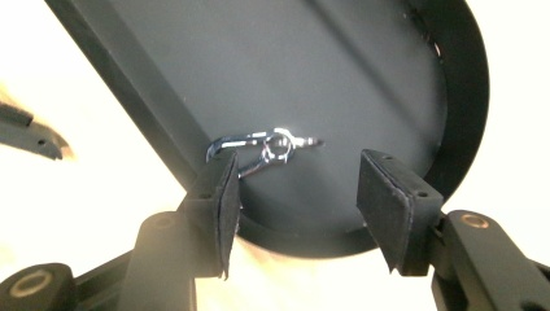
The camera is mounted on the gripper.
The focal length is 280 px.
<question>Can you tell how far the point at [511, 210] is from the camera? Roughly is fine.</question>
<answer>16cm</answer>
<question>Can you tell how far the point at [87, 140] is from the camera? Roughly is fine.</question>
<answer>15cm</answer>
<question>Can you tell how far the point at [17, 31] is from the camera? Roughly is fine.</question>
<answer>15cm</answer>
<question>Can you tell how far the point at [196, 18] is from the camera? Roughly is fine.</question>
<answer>16cm</answer>
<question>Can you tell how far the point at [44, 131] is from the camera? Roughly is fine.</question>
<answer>14cm</answer>
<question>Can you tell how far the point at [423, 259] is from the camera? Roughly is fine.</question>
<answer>7cm</answer>
